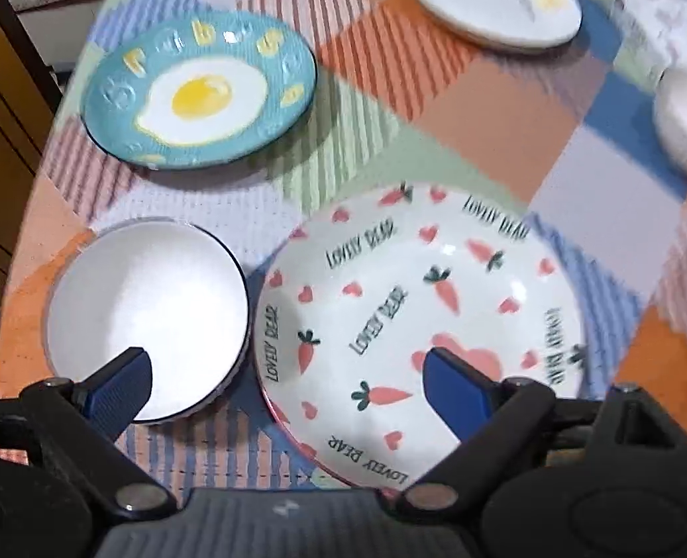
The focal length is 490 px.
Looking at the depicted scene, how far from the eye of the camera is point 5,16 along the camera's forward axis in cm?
45.9

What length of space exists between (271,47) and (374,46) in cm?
10.2

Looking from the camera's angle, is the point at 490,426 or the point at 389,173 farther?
the point at 389,173

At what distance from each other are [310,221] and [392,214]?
0.189 feet

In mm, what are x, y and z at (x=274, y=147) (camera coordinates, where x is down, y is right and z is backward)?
(-104, -54, -379)

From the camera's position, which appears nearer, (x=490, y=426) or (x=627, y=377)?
(x=490, y=426)

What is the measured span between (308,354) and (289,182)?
0.14m

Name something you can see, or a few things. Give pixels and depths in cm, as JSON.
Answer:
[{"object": "round white carrot-print plate", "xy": [416, 333], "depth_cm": 30.9}]

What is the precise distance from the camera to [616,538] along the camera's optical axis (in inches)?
2.00

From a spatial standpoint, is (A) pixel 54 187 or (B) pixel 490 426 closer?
(B) pixel 490 426

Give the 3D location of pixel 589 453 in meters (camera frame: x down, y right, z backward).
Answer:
(0.029, 0.041, -0.071)

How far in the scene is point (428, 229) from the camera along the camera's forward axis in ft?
1.09

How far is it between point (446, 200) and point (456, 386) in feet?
0.72

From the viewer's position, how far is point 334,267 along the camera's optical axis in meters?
0.32

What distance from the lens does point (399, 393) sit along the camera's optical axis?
292 mm

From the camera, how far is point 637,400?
87mm

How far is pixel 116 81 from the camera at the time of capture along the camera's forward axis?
1.263 feet

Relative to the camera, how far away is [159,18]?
45.6cm
